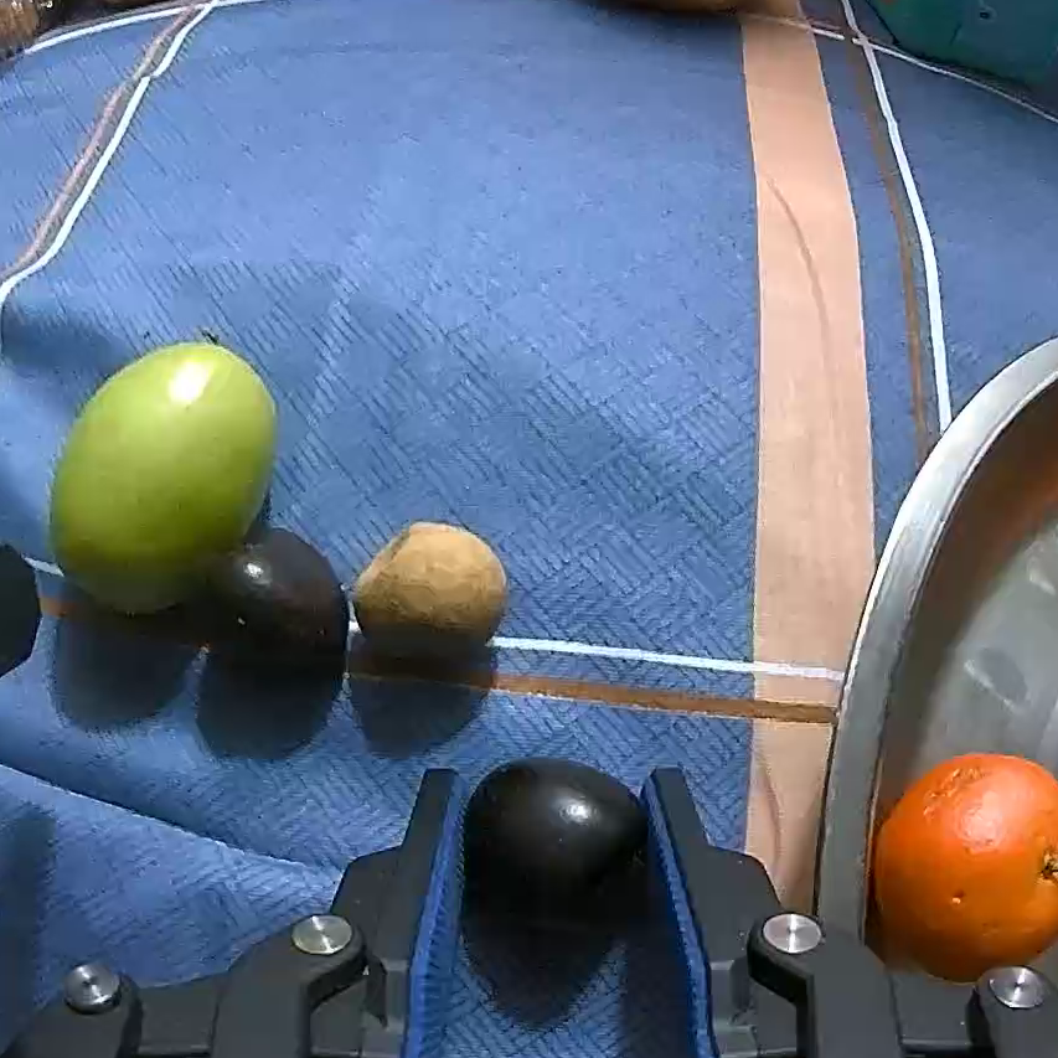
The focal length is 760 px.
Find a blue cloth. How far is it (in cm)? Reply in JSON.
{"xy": [499, 266], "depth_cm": 15.9}
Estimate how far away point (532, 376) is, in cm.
15.1
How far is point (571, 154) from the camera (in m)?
0.171
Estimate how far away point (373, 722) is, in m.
0.135
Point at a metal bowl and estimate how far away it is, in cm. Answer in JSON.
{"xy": [920, 538], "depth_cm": 11.2}
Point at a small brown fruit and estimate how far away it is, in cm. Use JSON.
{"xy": [431, 594], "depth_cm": 12.1}
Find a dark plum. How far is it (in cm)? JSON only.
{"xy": [282, 594], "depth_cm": 11.8}
